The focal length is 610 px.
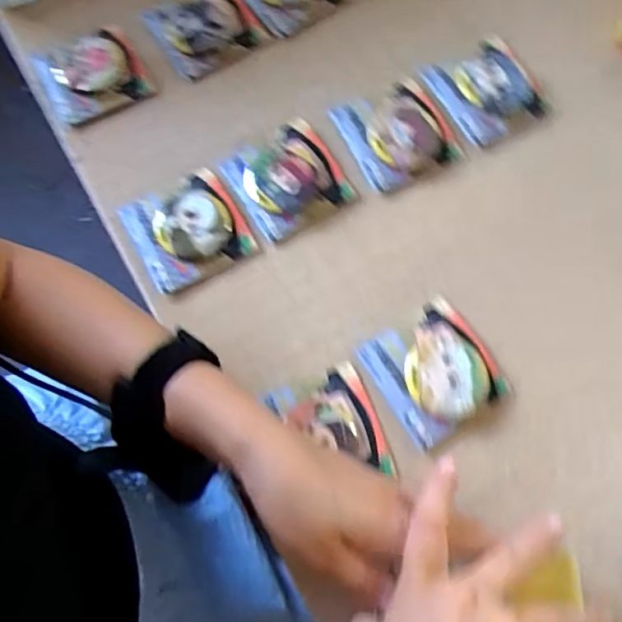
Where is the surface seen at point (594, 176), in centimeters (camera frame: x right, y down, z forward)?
(22.8, -10.8, 49.3)

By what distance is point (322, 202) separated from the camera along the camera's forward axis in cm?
48.7

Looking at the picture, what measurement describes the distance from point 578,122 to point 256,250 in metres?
0.289

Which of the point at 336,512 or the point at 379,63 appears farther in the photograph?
the point at 379,63

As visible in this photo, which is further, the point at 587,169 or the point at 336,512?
the point at 587,169

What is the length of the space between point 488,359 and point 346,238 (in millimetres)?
141

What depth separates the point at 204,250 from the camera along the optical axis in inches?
18.60

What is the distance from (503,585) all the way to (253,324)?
25.0 cm

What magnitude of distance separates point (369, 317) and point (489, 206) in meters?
0.134

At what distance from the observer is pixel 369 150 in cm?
49.7

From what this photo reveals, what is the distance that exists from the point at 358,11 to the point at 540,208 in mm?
244

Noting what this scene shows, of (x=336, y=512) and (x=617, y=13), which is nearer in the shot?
(x=336, y=512)

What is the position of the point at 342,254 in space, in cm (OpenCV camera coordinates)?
(2.5, -4.4, 47.8)

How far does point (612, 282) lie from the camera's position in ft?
1.542

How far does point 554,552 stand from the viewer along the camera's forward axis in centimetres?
31.8

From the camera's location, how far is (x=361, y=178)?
494mm

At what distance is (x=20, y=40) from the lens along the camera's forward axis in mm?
559

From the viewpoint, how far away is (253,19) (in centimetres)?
55.4

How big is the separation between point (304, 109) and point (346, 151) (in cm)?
5.8

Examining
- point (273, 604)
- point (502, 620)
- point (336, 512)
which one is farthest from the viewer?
point (273, 604)

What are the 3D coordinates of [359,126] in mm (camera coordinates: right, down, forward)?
(40, -151, 503)

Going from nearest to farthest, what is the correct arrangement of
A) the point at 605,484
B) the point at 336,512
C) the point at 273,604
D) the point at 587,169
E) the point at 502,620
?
1. the point at 502,620
2. the point at 336,512
3. the point at 605,484
4. the point at 587,169
5. the point at 273,604

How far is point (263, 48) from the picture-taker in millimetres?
543
